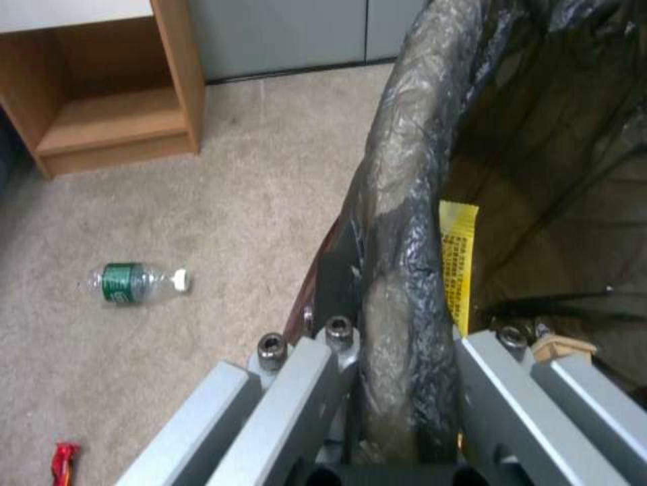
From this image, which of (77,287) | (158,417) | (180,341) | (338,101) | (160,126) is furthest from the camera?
(338,101)

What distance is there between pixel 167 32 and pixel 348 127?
47.5 centimetres

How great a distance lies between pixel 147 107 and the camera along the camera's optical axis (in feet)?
2.956

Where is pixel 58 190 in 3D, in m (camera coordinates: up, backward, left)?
(0.106, -0.815, 0.664)

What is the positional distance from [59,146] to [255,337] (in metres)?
0.663

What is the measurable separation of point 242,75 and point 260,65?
0.218ft

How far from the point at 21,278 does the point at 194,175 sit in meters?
0.384

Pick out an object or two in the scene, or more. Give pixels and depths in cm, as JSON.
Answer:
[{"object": "red wrapper scrap", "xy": [66, 458], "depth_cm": 46.9}, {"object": "small green-labelled plastic bottle", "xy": [134, 282], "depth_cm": 60.2}]

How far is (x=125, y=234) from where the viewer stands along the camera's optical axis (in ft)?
2.395

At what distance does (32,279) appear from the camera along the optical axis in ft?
2.194

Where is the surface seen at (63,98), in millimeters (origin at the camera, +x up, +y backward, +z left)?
(314, -916, 731)

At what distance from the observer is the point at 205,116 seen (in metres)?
0.985

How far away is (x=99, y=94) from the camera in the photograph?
94.3cm

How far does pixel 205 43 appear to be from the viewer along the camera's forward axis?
1.027 m

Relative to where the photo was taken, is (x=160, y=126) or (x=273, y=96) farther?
(x=273, y=96)

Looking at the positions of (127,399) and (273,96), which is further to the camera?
(273,96)

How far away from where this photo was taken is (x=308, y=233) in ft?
2.319

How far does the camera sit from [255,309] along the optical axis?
1.987 ft
